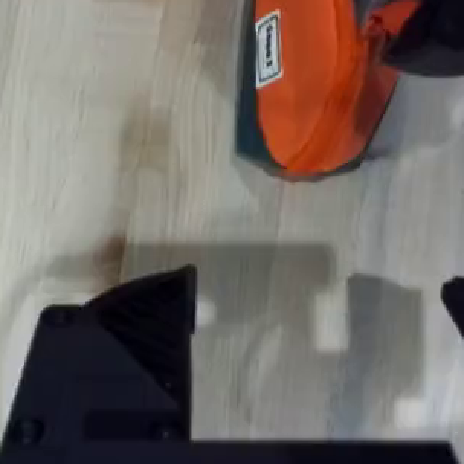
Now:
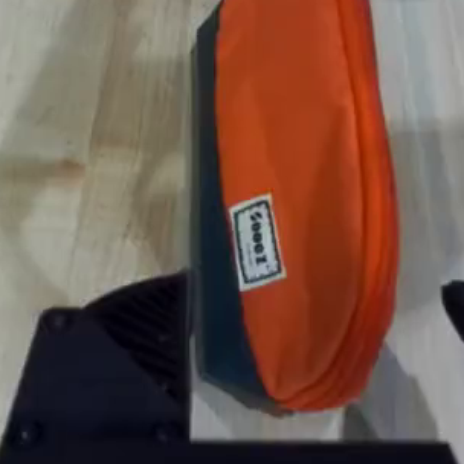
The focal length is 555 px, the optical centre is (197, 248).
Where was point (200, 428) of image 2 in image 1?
[239, 181]
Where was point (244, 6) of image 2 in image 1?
out of view
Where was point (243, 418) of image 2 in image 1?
[270, 177]
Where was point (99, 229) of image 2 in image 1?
[175, 36]
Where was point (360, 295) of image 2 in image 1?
[327, 83]
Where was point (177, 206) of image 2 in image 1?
[236, 16]
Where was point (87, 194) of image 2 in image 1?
[167, 8]
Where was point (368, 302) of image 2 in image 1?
[332, 89]
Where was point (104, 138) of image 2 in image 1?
out of view
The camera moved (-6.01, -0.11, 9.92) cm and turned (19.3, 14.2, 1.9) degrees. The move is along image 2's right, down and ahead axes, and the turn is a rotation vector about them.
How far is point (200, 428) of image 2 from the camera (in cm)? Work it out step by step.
Same point in image 1: (239, 181)
Lens distortion: small
With the camera's turn undone = (239, 181) rotated by (-19.3, -14.2, -1.9) degrees = (100, 372)
Disparity in x = 100 − 200 = -100 px
Pixels from centre = 100 − 197 = -97 px
Depth = (focal length × move right − pixels from centre × move ahead) ÷ disparity = (555 × (-6.01) − (-97) × 9.92) ÷ (-100) = (-3335.55 − (-962.24)) ÷ (-100) = -2373.31 ÷ (-100) = 23.7 cm
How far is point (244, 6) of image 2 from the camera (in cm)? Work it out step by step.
Same point in image 1: out of view, so can't triangulate
Depth by eye ≈ 25.6 cm
